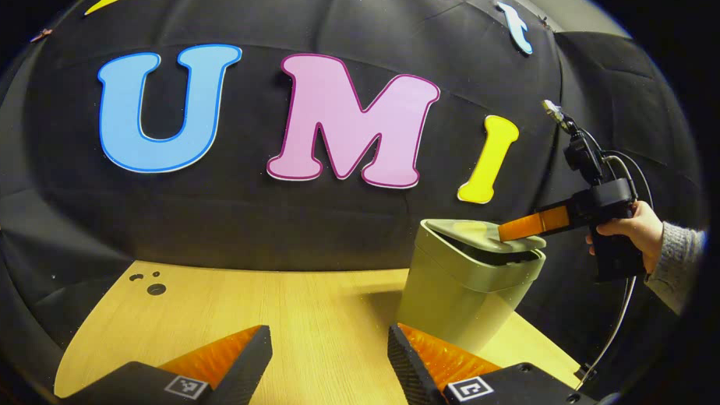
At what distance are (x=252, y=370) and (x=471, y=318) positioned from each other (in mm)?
345

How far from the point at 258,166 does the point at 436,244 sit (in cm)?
37.4

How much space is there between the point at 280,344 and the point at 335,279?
0.287 metres

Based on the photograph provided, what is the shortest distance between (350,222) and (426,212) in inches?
8.02

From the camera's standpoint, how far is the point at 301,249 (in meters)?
0.597

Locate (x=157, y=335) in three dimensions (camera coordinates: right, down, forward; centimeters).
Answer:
(-38.9, 29.2, 29.8)

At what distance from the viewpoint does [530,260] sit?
0.321m

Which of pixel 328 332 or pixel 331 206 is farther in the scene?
pixel 331 206

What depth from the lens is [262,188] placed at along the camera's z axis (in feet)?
1.611

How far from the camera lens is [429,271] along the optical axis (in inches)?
16.02

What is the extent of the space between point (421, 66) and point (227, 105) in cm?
43.0

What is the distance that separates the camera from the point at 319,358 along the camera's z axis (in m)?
0.375

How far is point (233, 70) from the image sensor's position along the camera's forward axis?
36.7cm

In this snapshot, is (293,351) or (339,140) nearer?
(293,351)

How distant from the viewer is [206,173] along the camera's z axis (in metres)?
0.432

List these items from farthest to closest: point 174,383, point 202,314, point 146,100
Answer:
point 202,314
point 146,100
point 174,383

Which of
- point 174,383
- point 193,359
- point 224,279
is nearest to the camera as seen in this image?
point 174,383

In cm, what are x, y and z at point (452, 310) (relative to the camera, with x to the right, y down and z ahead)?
(15.0, 18.6, 33.9)

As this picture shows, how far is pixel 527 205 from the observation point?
2.593 feet

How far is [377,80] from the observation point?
1.546 feet

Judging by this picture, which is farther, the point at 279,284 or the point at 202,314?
the point at 279,284

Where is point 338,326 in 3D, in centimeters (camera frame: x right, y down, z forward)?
(-3.9, 30.3, 47.6)

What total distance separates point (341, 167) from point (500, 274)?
0.382 meters
